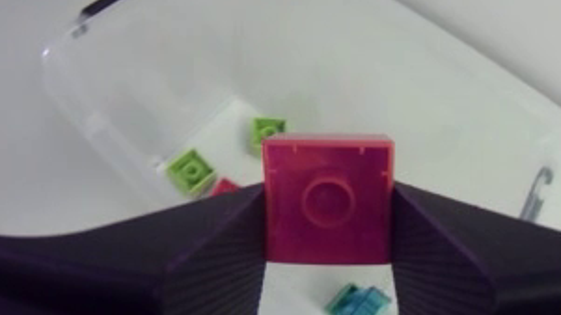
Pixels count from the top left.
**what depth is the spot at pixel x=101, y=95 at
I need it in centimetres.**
27.9cm

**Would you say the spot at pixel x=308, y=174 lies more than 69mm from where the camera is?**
Yes

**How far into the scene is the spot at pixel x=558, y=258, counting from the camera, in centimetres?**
4.6cm

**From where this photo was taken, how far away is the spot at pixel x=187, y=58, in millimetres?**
330mm

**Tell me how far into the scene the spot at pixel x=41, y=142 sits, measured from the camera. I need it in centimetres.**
38.5cm

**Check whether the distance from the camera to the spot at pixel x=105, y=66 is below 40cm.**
Yes

